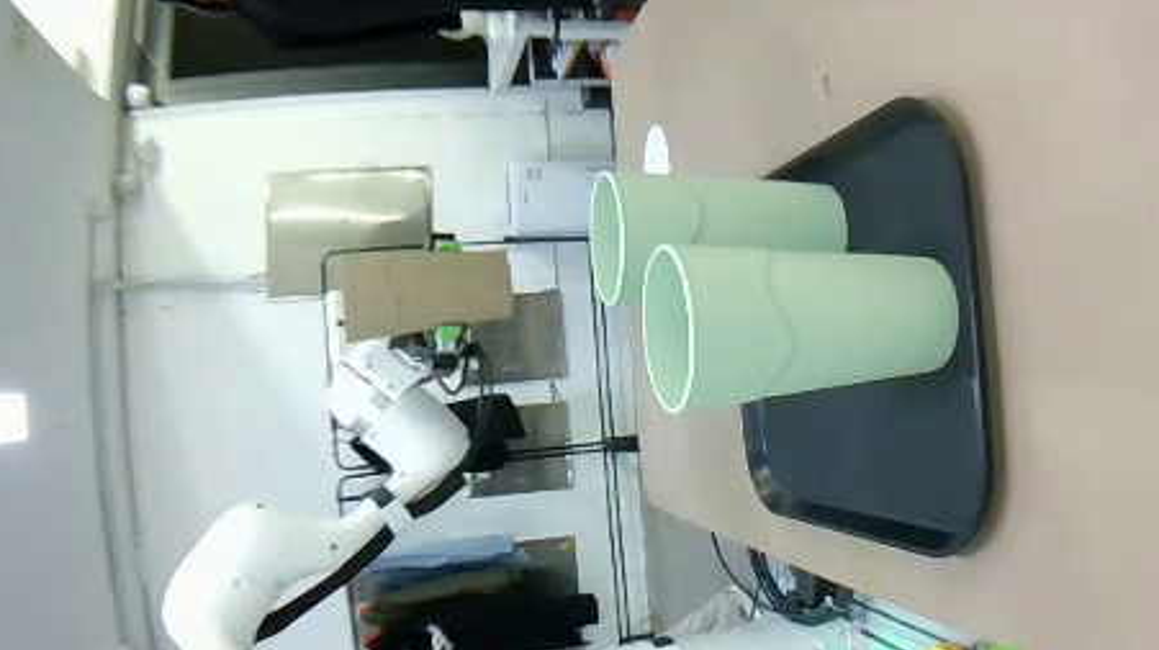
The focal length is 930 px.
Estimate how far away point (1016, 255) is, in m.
0.444
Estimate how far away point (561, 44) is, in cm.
317.6
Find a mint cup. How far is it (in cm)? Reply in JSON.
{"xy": [641, 209], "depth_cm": 54.8}
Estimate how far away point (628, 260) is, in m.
0.552
